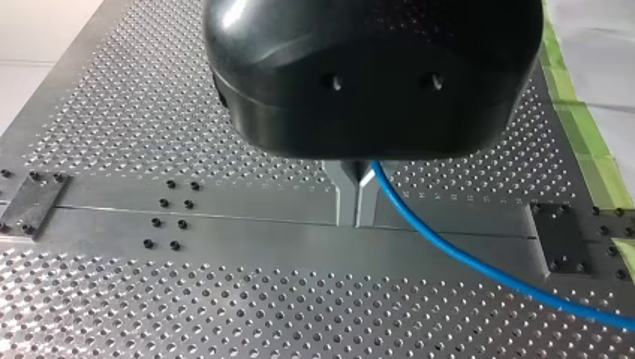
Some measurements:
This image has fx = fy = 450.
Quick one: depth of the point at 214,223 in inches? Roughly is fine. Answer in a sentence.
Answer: In camera coordinates, the point at 214,223 has a depth of 21 in.
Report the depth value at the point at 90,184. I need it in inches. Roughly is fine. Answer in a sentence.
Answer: The range from the camera to the point at 90,184 is 23 in.
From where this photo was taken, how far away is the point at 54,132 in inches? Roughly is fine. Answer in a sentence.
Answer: The range from the camera to the point at 54,132 is 25 in.
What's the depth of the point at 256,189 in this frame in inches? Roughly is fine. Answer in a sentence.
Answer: By my estimate, the point at 256,189 is 23 in from the camera.
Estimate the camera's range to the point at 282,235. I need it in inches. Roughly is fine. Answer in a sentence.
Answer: The z-distance from the camera to the point at 282,235 is 21 in.
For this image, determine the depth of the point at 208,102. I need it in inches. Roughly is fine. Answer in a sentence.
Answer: The point at 208,102 has a depth from the camera of 27 in.
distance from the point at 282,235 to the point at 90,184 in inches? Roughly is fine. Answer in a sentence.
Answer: The straight-line distance between the point at 282,235 and the point at 90,184 is 10 in.
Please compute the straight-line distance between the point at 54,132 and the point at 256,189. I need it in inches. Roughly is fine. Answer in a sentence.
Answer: The actual distance between the point at 54,132 and the point at 256,189 is close to 12 in.
